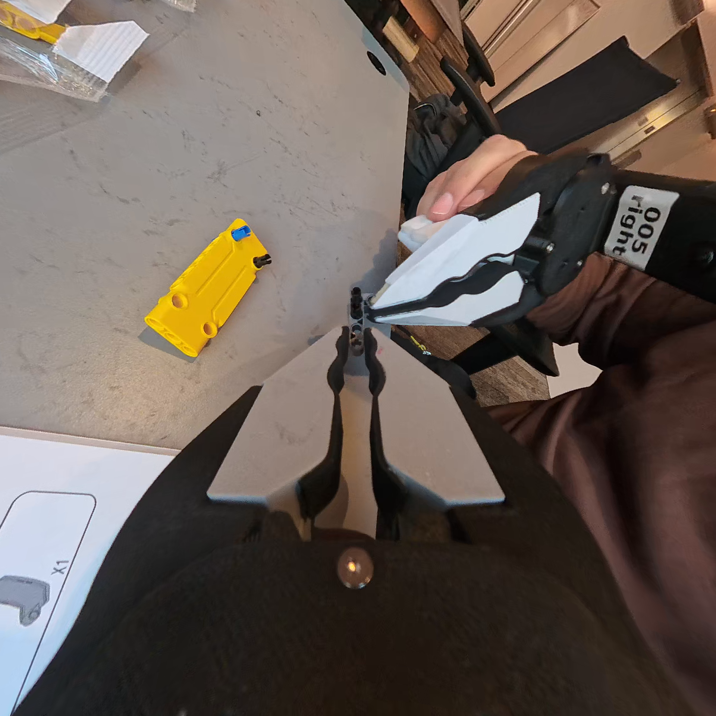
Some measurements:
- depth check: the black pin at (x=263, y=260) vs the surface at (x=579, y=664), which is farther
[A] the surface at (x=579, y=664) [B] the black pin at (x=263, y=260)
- B
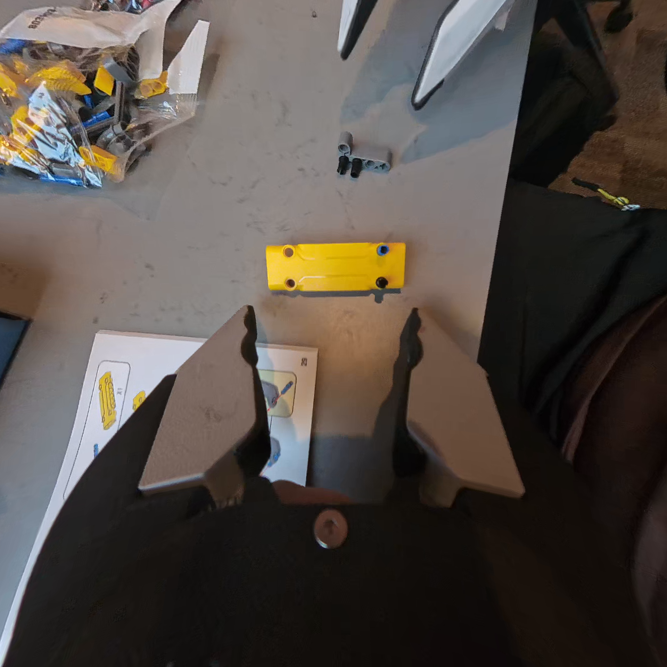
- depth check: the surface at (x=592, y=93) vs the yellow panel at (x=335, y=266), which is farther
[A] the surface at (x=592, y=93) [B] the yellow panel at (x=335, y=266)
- A
